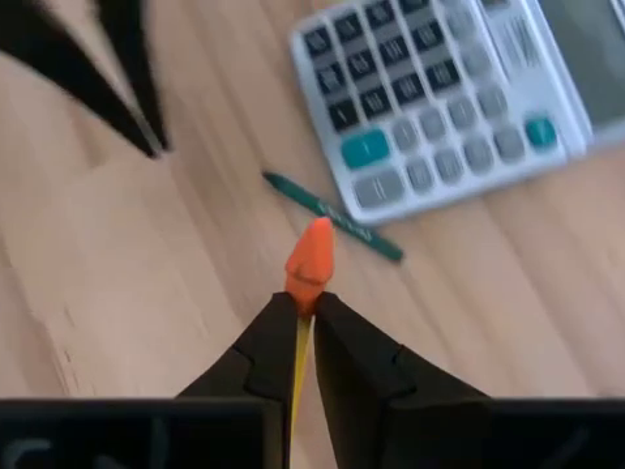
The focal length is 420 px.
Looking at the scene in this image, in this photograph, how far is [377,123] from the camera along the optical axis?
22.3 centimetres

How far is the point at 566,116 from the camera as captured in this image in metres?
0.206

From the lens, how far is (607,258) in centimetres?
22.6

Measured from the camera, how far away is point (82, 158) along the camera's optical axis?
0.247 meters

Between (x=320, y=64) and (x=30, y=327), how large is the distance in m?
0.229

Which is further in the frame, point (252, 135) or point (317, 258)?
point (252, 135)

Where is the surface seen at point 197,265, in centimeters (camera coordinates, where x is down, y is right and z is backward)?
(1.8, -6.6, -23.6)

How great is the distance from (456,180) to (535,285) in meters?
0.069

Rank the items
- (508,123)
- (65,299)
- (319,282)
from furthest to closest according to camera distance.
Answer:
(65,299), (508,123), (319,282)

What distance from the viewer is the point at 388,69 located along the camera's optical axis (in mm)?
223

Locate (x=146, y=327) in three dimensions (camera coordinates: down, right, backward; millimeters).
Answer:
(53, -96, -234)

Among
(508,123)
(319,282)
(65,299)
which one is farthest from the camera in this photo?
(65,299)

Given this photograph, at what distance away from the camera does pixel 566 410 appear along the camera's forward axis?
3.7 centimetres

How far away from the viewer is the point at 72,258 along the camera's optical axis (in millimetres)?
241

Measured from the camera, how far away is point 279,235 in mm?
236

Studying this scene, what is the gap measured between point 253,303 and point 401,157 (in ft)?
0.362

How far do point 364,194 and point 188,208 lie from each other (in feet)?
0.330

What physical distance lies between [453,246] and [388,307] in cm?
4.7

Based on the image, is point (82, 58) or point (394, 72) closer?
point (82, 58)

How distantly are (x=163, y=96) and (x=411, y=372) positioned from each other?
9.24 inches

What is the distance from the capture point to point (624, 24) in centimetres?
19.6

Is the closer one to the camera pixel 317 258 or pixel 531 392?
pixel 317 258

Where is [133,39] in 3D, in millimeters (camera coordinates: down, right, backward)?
(-63, -58, -130)
